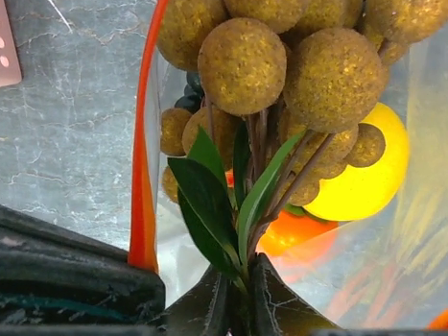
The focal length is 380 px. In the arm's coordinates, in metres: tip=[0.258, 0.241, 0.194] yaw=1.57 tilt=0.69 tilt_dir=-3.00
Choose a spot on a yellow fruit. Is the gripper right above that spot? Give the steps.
Yellow fruit: at (277, 5)
Where the gripper would land: (241, 257)
Gap right in the image: about 0.015 m
Gap up in the image: about 0.079 m
Image right, in the arm's axes = (cos(yaw), sin(yaw)) = (cos(1.57), sin(1.57)) = (0.001, 1.000)
Image up, in the arm's axes = (-sin(yaw), cos(yaw)) = (-1.000, 0.001)
Move = gap right * image right + gap up * image up = 0.015 * (0.001, 1.000) + 0.079 * (-1.000, 0.001) = (-0.079, 0.015) m
New position = tip + move = (0.258, 0.241) + (-0.079, 0.015) = (0.179, 0.256) m
Length of the move = sqrt((-0.079)^2 + 0.015^2) = 0.080 m
Lined up (within 0.02 m)? 0.080 >= 0.02, so no
